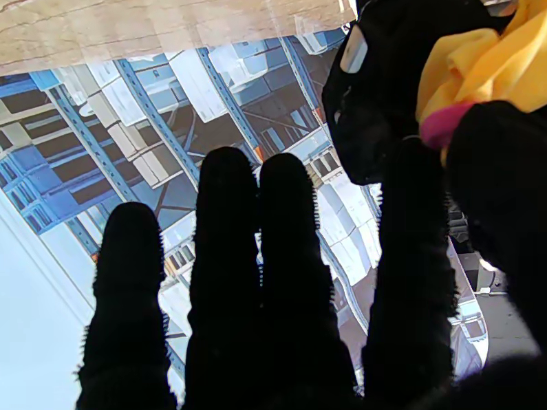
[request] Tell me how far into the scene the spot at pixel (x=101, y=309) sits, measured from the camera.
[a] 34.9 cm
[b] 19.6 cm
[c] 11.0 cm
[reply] c
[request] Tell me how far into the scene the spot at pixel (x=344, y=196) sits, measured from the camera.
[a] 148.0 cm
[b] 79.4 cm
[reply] b
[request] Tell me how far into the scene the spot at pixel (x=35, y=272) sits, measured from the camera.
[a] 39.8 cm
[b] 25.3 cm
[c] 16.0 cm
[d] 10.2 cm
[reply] a
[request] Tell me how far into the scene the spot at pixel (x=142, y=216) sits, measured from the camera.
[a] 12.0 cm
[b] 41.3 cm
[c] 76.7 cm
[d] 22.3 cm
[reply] a
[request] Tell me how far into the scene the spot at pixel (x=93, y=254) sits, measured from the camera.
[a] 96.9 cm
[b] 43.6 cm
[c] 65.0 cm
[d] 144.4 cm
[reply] b
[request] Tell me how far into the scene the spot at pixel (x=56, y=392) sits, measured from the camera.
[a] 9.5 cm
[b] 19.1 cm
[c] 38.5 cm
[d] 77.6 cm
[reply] c
